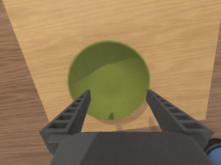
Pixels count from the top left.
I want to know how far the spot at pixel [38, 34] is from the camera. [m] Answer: 0.205 metres
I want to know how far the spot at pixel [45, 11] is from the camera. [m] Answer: 0.193 metres
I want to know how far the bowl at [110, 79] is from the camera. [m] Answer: 0.229 metres
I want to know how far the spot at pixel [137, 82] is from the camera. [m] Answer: 0.215 metres
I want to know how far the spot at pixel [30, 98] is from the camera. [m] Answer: 0.246 metres
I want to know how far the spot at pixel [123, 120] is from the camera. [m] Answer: 0.267 metres
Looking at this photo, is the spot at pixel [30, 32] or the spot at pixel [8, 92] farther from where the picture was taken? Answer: the spot at pixel [8, 92]
